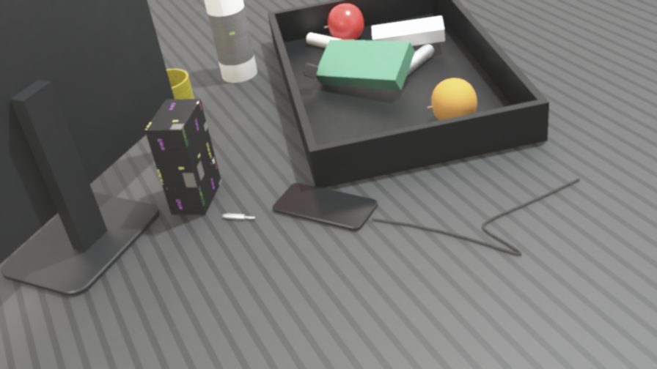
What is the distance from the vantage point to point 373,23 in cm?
175.1

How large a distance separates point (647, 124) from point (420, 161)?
15.45 inches

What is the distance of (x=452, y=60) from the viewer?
1.56 meters

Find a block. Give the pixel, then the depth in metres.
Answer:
[310, 70], 1.497 metres

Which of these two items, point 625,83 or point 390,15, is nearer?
point 625,83

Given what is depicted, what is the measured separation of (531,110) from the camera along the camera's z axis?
125.0cm

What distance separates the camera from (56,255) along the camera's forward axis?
119.0 centimetres

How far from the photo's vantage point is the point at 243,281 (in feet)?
3.61

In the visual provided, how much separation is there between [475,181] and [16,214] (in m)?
0.69

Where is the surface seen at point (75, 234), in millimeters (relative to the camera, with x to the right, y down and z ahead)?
(-388, 77, 1170)

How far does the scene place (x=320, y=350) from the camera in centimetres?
97.4

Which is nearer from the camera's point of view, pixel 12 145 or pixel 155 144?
pixel 12 145

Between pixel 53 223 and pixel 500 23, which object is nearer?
pixel 53 223

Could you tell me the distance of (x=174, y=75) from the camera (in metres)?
1.52

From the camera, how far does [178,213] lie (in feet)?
4.10

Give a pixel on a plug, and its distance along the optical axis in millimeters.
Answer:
(237, 217), 1216 millimeters

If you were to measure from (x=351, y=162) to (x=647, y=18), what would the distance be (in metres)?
0.80

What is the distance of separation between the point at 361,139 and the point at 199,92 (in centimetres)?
50.5

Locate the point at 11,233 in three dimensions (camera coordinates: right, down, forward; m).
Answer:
(-0.449, 0.070, 1.082)
